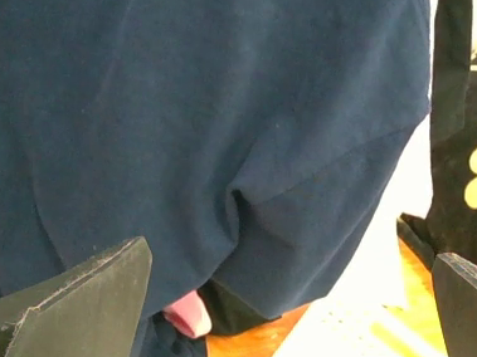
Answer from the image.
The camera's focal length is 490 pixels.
the navy t-shirt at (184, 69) approach depth from the jaw tips (inches) = 4.0
the navy t-shirt lateral side relative to the gripper = left
